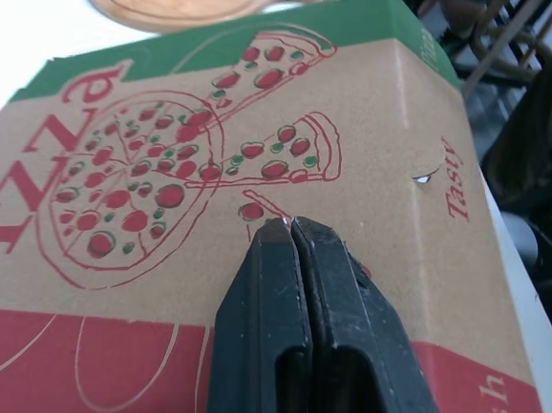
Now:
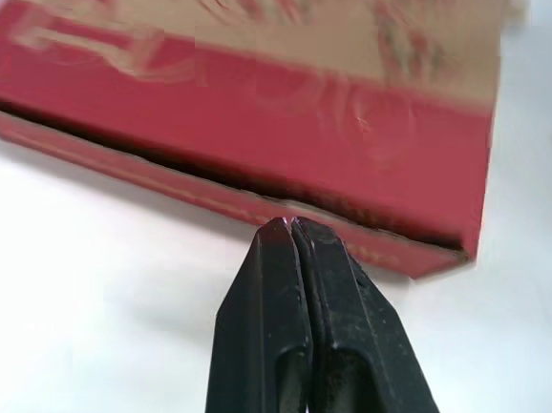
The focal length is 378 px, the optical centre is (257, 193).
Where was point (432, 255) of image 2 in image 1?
out of view
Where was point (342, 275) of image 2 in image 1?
on the gripper
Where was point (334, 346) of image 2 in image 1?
on the gripper
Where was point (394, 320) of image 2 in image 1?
on the gripper
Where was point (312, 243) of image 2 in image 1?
on the gripper
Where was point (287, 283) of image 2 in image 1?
on the gripper
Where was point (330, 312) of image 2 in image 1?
on the gripper
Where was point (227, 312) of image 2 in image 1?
on the gripper
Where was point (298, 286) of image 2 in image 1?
on the gripper
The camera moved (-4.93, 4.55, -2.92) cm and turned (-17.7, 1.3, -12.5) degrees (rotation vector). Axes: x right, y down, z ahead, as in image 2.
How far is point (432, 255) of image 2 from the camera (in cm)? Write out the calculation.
In image 1: out of view, so can't triangulate
Estimated depth ≈ 13.0 cm
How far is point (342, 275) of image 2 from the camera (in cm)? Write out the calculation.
In image 1: it moves with the camera, so can't triangulate
Estimated depth ≈ 6.8 cm
